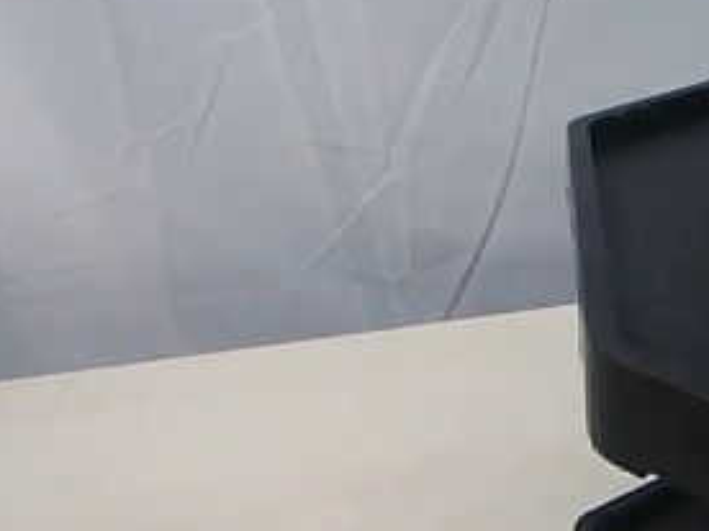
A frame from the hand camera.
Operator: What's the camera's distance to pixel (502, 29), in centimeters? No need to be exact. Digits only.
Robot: 78
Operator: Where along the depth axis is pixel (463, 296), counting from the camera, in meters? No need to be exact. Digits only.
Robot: 0.85
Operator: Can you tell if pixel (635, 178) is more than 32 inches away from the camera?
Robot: no
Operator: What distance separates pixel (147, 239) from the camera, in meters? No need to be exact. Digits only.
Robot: 0.80
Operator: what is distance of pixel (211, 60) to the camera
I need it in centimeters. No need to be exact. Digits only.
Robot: 76
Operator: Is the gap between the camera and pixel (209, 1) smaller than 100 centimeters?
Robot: yes
